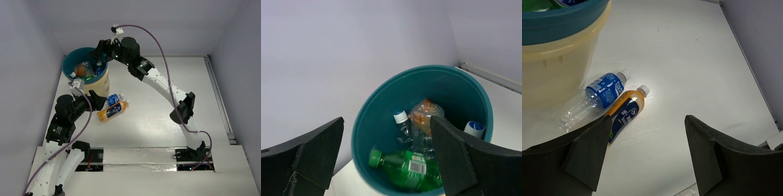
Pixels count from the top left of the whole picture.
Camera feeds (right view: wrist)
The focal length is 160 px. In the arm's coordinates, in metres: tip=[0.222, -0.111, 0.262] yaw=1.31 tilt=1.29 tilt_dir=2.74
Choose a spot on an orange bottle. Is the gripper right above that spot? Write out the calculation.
Orange bottle: at (626, 114)
Where the gripper would land: (604, 144)
Offset right in the image ≈ 0.033 m
Offset up in the image ≈ 0.062 m
Image right, in the arm's axes = (cos(yaw), sin(yaw)) = (cos(1.31), sin(1.31)) = (0.258, 0.966)
Image up, in the arm's axes = (-sin(yaw), cos(yaw)) = (-0.966, 0.258)
Move = offset right * image right + offset up * image up = 0.033 * (0.258, 0.966) + 0.062 * (-0.966, 0.258) = (-0.051, 0.048) m
Target = tip + move = (0.222, -0.111) + (-0.051, 0.048) = (0.171, -0.063) m
Length of the move = sqrt((-0.051)^2 + 0.048^2) = 0.070 m
Lined up (within 0.02 m)? 0.070 >= 0.02, so no
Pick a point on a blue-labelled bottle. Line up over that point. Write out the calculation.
Blue-labelled bottle: at (601, 92)
Where the gripper would land: (604, 144)
Offset right in the image ≈ -0.024 m
Offset up in the image ≈ 0.102 m
Image right, in the arm's axes = (cos(yaw), sin(yaw)) = (cos(1.31), sin(1.31)) = (0.258, 0.966)
Image up, in the arm's axes = (-sin(yaw), cos(yaw)) = (-0.966, 0.258)
Move = offset right * image right + offset up * image up = -0.024 * (0.258, 0.966) + 0.102 * (-0.966, 0.258) = (-0.105, 0.003) m
Target = tip + move = (0.222, -0.111) + (-0.105, 0.003) = (0.117, -0.108) m
Length of the move = sqrt((-0.105)^2 + 0.003^2) = 0.105 m
Lined up before the move (within 0.02 m)? 0.105 >= 0.02, so no
